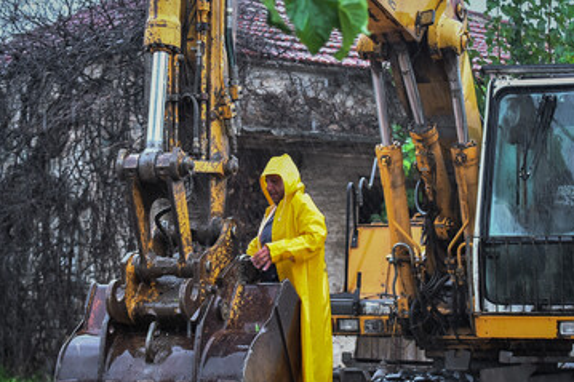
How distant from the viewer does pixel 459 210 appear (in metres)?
9.86

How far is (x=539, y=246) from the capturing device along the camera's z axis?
30.4ft

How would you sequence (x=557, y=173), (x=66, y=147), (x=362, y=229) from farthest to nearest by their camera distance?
1. (x=66, y=147)
2. (x=362, y=229)
3. (x=557, y=173)

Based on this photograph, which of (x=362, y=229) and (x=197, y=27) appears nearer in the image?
(x=197, y=27)

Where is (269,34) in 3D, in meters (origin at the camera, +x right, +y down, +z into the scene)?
(-0.24, -2.14, 16.03)

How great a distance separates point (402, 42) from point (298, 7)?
672 centimetres

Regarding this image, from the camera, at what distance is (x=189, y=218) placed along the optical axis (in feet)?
20.8

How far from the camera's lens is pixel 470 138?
31.9 ft

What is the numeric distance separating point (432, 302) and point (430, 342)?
354 mm

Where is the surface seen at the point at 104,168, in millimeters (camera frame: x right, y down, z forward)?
(-2288, -281, 14658)

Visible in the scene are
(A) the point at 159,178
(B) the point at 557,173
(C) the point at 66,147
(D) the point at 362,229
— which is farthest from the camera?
(C) the point at 66,147

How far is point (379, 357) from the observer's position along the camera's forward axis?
36.5 feet

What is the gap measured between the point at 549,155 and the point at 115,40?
696 centimetres

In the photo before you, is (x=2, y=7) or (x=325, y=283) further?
(x=2, y=7)

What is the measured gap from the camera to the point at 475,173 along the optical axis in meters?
9.61

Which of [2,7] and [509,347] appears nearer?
[509,347]

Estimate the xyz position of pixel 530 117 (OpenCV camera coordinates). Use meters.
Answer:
(1.98, -0.60, 9.55)

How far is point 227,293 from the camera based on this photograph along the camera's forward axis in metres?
6.18

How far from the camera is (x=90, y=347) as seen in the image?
6.14 m

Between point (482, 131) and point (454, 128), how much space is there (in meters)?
0.25

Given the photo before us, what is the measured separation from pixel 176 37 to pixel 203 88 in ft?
1.13

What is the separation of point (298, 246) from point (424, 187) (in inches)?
143

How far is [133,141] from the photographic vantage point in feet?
47.8
